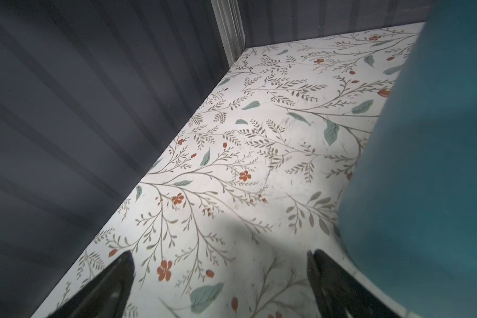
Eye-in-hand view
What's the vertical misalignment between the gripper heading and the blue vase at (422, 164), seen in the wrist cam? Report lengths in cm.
5.8cm up.
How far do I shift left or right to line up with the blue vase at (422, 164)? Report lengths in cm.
7.0cm right.
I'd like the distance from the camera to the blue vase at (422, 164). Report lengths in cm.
6.2cm.
